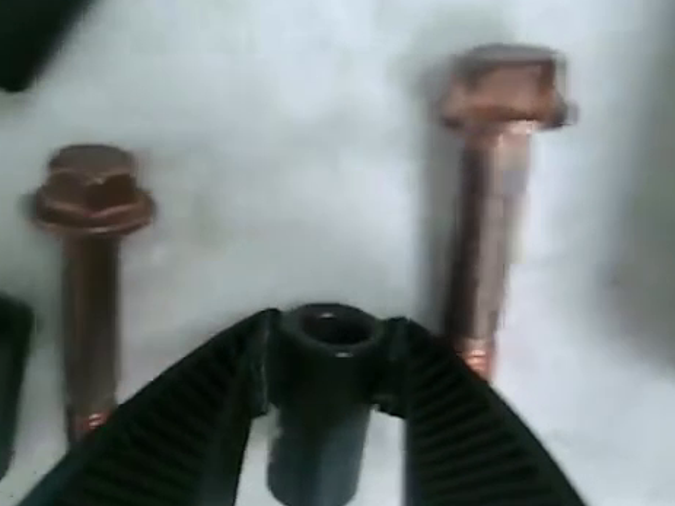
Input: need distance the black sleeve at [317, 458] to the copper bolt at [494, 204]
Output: Looks like 5.5 cm.
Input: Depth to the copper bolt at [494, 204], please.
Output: 9.8 cm.
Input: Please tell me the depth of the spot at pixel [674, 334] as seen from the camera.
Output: The camera is 10.9 cm from the spot at pixel [674, 334].
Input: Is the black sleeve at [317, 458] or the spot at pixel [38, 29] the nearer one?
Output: The spot at pixel [38, 29] is closer.
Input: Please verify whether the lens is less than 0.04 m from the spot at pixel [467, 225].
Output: nope
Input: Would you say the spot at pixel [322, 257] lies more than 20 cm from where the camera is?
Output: nope
